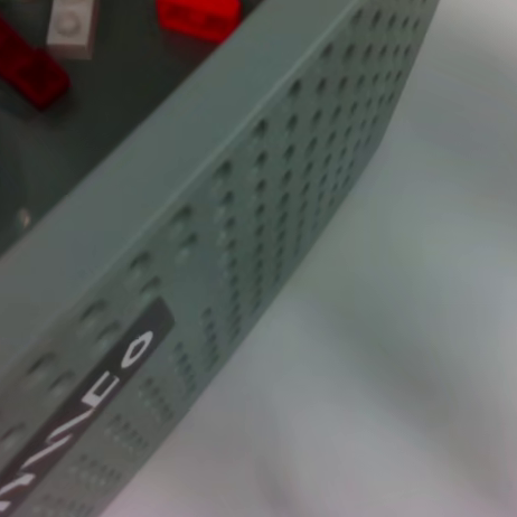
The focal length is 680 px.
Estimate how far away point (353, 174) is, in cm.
23.1
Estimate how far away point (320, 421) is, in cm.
22.4
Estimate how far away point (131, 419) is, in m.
0.161
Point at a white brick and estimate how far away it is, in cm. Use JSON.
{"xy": [73, 12], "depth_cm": 27.4}
